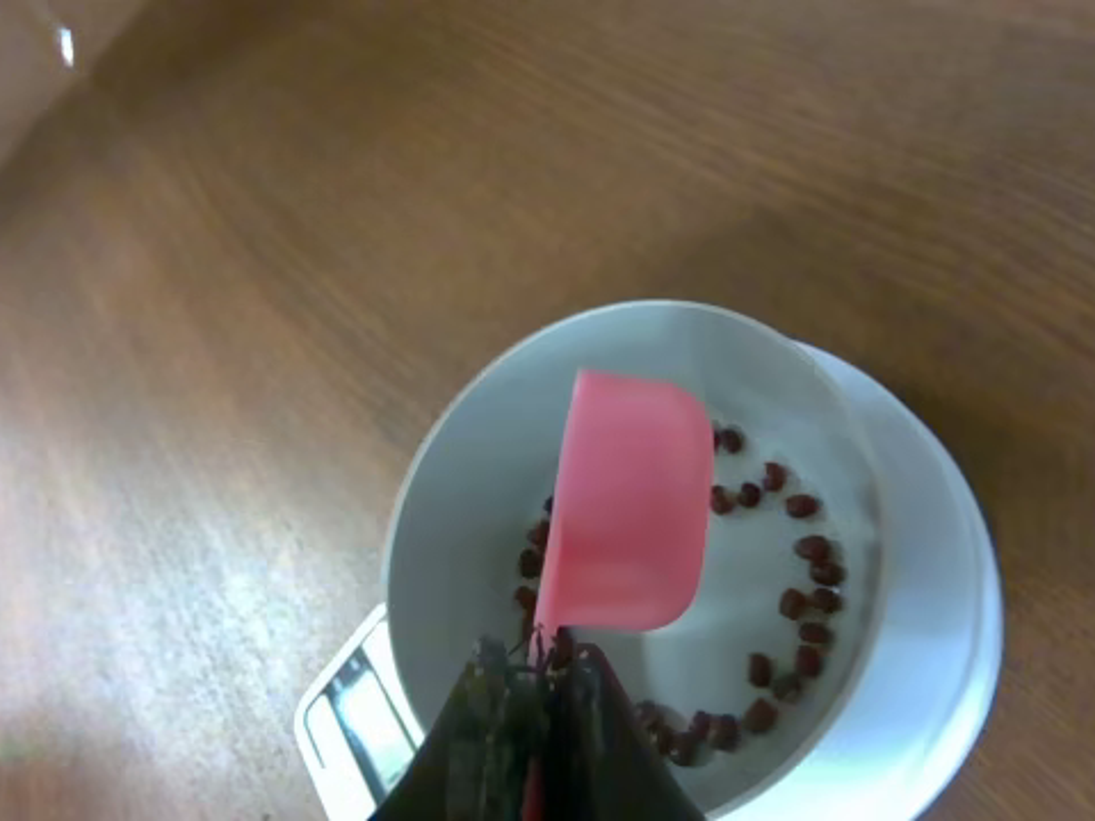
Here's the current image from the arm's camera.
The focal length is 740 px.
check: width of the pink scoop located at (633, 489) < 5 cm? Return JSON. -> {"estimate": true}
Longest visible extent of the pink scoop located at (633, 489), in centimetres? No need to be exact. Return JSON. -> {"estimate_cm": 4}
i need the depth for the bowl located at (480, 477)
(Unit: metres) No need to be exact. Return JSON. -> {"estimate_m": 0.21}
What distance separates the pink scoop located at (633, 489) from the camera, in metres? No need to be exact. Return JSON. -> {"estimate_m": 0.10}
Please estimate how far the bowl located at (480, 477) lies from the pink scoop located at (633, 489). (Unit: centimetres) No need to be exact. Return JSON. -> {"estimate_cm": 11}
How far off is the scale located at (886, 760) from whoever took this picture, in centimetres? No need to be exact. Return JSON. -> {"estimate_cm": 16}
